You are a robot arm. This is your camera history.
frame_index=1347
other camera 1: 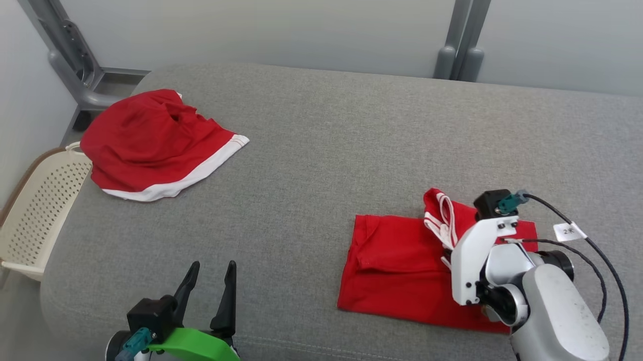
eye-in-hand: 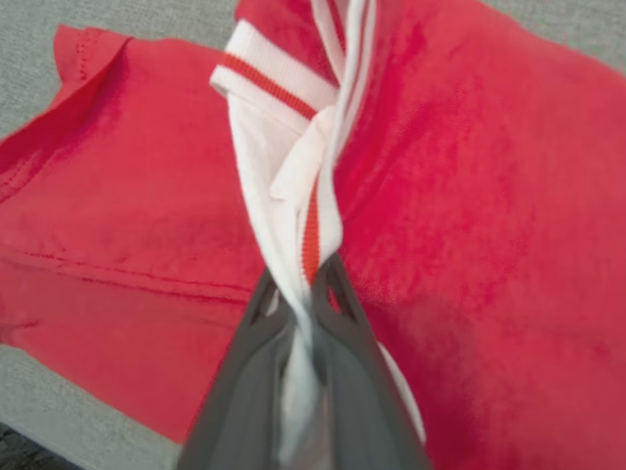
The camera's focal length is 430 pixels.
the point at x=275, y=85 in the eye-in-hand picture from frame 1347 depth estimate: 10 centimeters
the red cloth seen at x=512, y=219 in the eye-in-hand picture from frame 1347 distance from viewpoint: 13 centimeters
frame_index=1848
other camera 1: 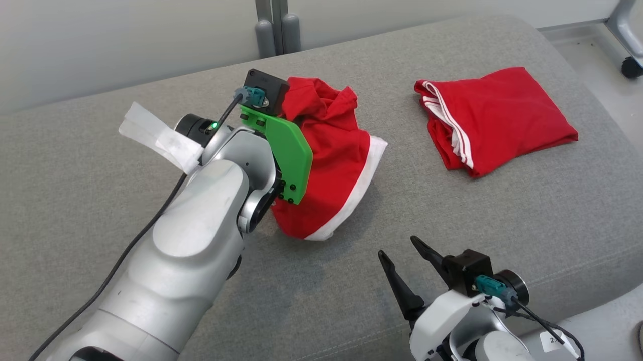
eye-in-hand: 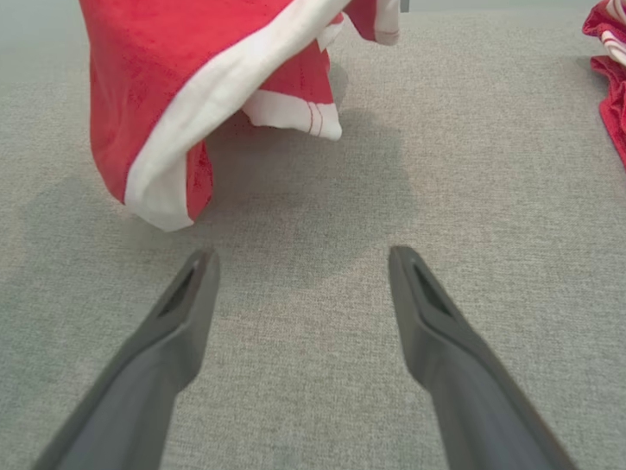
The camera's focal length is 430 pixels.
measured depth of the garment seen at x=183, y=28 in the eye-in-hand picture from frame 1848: 14 centimeters
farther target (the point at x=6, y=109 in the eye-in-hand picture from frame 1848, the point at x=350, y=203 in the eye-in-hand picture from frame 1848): the point at x=6, y=109 in the eye-in-hand picture from frame 1848
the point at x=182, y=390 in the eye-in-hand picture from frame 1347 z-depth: 15 centimeters
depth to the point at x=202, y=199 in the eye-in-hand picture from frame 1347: 14 centimeters
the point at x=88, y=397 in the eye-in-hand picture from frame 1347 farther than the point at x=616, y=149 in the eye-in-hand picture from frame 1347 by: 5 centimeters
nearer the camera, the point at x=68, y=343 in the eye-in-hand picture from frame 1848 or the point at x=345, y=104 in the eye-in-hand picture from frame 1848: the point at x=68, y=343 in the eye-in-hand picture from frame 1848
